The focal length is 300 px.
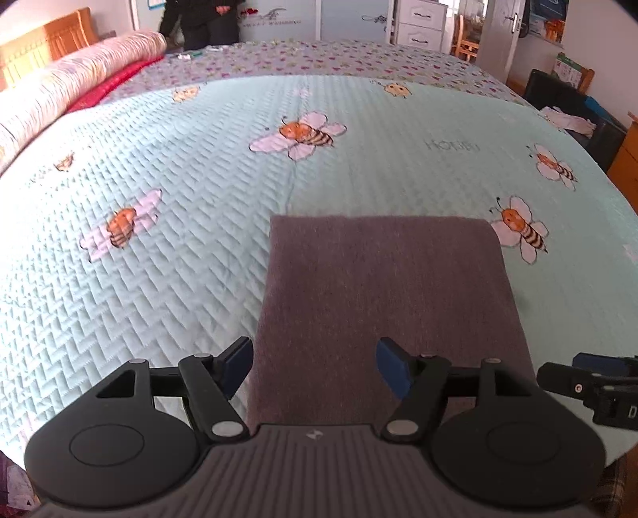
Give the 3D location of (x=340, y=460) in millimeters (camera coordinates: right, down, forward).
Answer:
(5, 38, 50)

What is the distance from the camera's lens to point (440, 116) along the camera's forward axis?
0.56 metres

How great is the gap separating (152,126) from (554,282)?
0.76m

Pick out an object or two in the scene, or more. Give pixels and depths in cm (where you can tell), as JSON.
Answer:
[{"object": "floral sheet", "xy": [339, 59], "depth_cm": 84.2}, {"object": "light blue bee-print quilt", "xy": [160, 239], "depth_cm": 32.1}, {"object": "grey-brown garment", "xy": [383, 287], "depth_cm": 22.7}, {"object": "rolled pink-patterned duvet", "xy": [60, 92]}, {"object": "red cloth", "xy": [112, 85], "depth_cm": 82.3}]

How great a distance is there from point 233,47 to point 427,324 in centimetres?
144.7

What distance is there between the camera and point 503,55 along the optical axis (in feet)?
5.40

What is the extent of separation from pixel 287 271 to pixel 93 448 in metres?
0.20

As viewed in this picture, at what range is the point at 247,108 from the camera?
54.6 centimetres

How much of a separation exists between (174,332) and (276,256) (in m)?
0.12

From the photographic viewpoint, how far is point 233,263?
300mm

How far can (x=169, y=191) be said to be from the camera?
377 millimetres

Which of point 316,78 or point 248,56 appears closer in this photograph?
point 316,78

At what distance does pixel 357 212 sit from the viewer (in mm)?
346

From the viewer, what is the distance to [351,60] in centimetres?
84.2

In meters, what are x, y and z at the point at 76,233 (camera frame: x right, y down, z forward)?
(-0.345, -0.054, 0.331)

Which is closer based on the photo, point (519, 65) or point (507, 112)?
point (507, 112)

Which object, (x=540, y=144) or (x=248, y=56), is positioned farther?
(x=248, y=56)

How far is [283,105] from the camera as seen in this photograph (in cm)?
55.5
